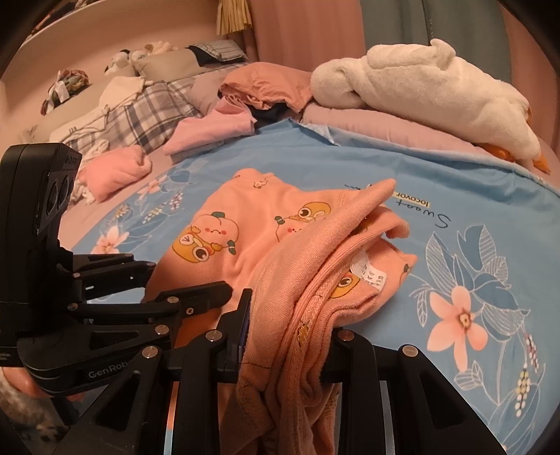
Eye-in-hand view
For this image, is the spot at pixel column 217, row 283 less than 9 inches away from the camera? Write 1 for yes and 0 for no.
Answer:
1
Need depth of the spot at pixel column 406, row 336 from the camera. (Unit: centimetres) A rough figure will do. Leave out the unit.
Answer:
15
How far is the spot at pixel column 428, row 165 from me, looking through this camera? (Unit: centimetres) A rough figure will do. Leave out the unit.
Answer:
29
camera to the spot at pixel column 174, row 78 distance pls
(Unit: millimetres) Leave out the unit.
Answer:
772
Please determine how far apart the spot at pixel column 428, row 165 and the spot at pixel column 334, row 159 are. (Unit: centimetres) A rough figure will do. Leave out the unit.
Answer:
18
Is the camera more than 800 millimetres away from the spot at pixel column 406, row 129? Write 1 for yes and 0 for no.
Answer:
0
